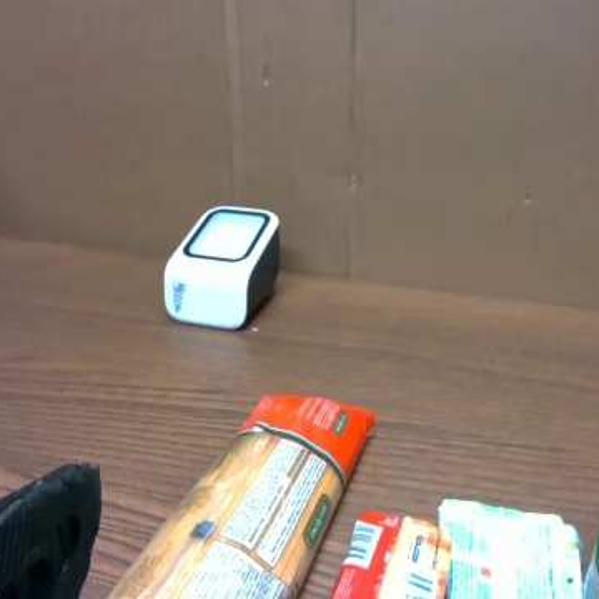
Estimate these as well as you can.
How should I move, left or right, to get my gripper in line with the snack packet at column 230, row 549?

left

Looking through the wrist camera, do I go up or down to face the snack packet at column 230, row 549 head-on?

down

